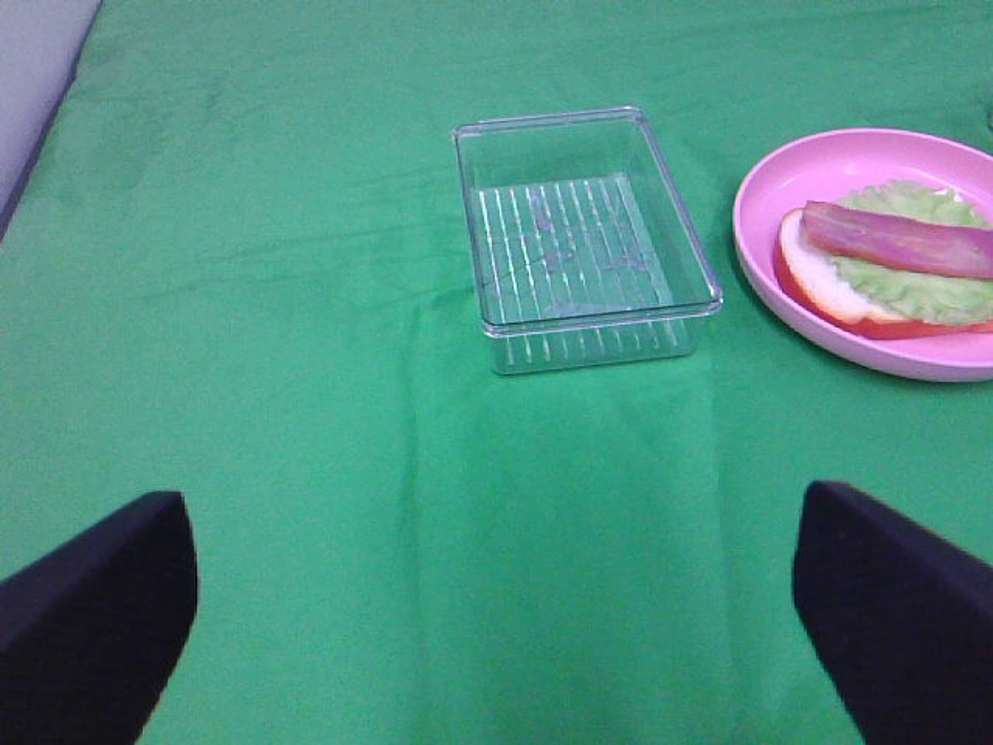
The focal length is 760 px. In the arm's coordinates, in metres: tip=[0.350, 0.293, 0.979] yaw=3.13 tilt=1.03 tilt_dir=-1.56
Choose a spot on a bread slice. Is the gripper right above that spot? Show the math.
Bread slice: pixel (809, 278)
Spot straight below the gripper: below the image
Error right in the image ~ 0.185 m
Error up in the image ~ 0.262 m
Image right, in the arm's axes = (cos(yaw), sin(yaw)) = (cos(3.13), sin(3.13)) = (-1.000, 0.012)
Image up, in the arm's axes = (-sin(yaw), cos(yaw)) = (-0.012, -1.000)
Move = error right * image right + error up * image up = 0.185 * (-1.000, 0.012) + 0.262 * (-0.012, -1.000) = (-0.188, -0.260) m
Target = tip + move = (0.350, 0.293) + (-0.188, -0.260) = (0.162, 0.033) m
Distance to move = sqrt((-0.188)**2 + (-0.260)**2) = 0.321 m
Lined up (within 0.02 m)? 0.321 >= 0.02, so no
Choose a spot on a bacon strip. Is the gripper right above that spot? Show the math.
Bacon strip: pixel (891, 241)
Spot straight below the gripper: below the image
Error right in the image ~ 0.235 m
Error up in the image ~ 0.282 m
Image right, in the arm's axes = (cos(yaw), sin(yaw)) = (cos(3.13), sin(3.13)) = (-1.000, 0.012)
Image up, in the arm's axes = (-sin(yaw), cos(yaw)) = (-0.012, -1.000)
Move = error right * image right + error up * image up = 0.235 * (-1.000, 0.012) + 0.282 * (-0.012, -1.000) = (-0.238, -0.279) m
Target = tip + move = (0.350, 0.293) + (-0.238, -0.279) = (0.112, 0.014) m
Distance to move = sqrt((-0.238)**2 + (-0.279)**2) = 0.367 m
Lined up (within 0.02 m)? 0.367 >= 0.02, so no
